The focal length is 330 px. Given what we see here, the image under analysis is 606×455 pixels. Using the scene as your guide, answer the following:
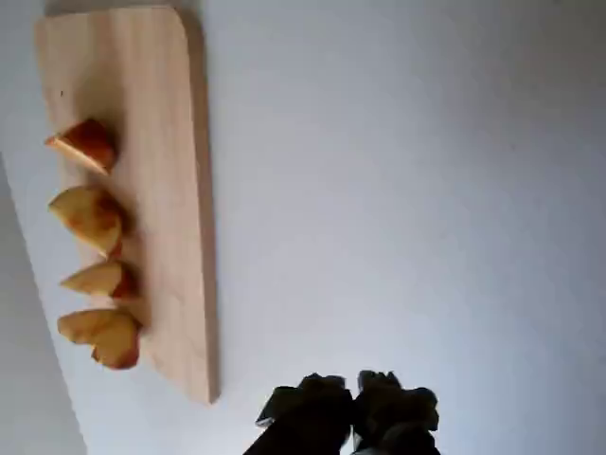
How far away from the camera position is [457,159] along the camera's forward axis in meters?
0.105

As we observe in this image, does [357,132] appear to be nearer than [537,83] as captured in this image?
No

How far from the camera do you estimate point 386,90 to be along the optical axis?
109mm

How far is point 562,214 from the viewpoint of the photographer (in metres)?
0.095

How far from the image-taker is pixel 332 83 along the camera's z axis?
0.386ft

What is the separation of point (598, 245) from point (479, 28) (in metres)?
0.070

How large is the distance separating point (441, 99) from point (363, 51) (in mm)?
30

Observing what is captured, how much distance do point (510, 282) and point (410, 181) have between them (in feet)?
0.152

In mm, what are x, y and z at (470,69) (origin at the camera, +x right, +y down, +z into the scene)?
(56, -52, 95)

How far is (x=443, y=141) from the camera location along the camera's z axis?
0.105 metres

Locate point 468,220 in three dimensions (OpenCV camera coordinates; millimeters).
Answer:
(63, -9, 109)

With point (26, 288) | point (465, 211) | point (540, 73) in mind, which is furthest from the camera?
point (26, 288)

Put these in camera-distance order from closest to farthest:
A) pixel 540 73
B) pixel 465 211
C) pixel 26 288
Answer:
1. pixel 540 73
2. pixel 465 211
3. pixel 26 288

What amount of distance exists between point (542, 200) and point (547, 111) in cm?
2.5

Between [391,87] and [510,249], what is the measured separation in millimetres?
65

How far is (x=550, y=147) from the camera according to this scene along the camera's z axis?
3.57 inches

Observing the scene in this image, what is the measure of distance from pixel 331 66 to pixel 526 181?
7.2cm

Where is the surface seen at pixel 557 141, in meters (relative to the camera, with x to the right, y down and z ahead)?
(0.077, -0.029, 0.090)

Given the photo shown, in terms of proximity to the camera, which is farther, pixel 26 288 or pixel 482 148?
pixel 26 288

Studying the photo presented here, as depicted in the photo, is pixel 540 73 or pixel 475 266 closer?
pixel 540 73

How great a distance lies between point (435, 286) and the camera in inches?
4.83

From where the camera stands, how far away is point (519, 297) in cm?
10.9

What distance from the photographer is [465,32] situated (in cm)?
9.3
